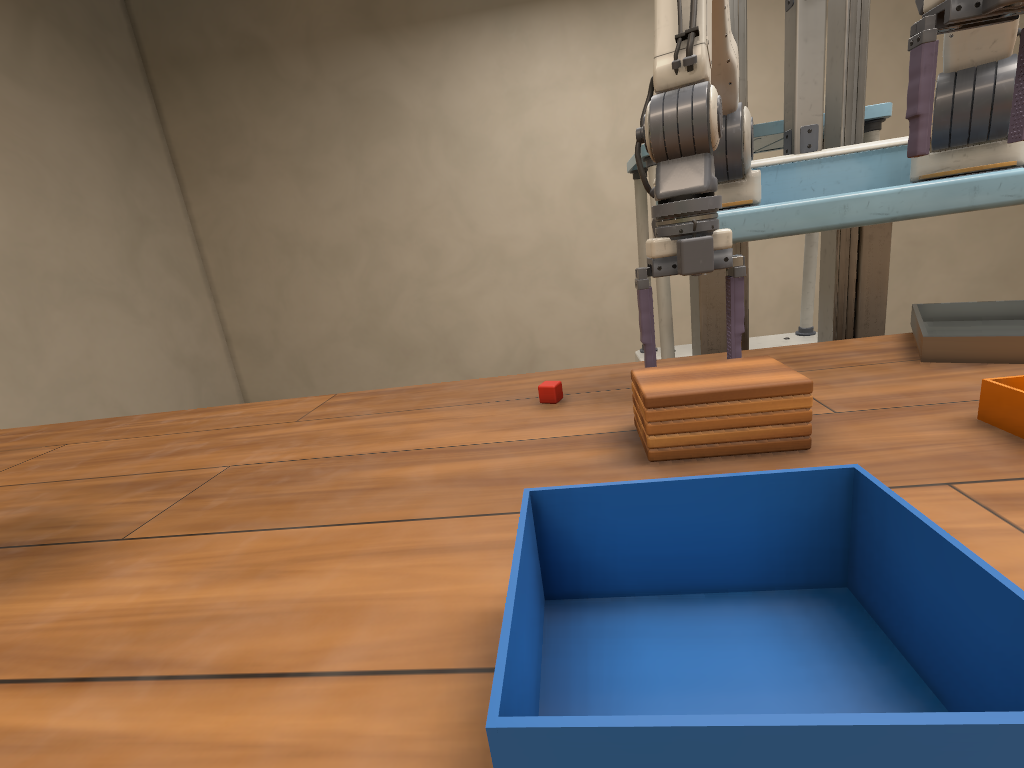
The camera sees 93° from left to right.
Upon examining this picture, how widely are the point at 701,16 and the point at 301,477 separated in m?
0.586

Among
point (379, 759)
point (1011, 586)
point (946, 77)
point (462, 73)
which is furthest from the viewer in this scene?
point (462, 73)

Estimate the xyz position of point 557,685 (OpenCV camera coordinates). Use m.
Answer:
(0.020, 0.133, 0.215)

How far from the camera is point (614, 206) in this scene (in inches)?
117.28

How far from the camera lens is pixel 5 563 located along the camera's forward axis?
1.308 feet

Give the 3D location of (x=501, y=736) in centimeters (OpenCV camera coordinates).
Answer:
(-0.3, 9.3, 12.9)

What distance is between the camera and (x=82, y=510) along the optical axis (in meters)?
0.482

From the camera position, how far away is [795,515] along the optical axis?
23.9 centimetres

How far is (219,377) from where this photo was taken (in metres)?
3.395

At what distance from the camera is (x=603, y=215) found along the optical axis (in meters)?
3.000

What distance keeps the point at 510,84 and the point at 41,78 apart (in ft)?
7.779

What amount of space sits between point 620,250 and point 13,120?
3120mm

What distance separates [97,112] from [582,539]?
3716mm

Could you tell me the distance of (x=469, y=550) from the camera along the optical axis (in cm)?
32.7

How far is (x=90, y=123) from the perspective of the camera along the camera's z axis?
264.0 centimetres

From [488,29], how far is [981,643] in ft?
11.082

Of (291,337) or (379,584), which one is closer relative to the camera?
(379,584)

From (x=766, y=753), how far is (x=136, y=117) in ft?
13.216

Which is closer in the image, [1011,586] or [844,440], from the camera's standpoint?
[1011,586]

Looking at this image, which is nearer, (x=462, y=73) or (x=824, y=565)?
(x=824, y=565)

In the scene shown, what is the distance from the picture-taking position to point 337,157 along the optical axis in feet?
10.049

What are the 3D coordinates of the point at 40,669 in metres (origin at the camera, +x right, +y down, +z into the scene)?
(-0.265, 0.160, 0.274)

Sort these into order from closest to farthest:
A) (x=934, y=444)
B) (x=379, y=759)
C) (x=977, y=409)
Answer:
1. (x=379, y=759)
2. (x=934, y=444)
3. (x=977, y=409)
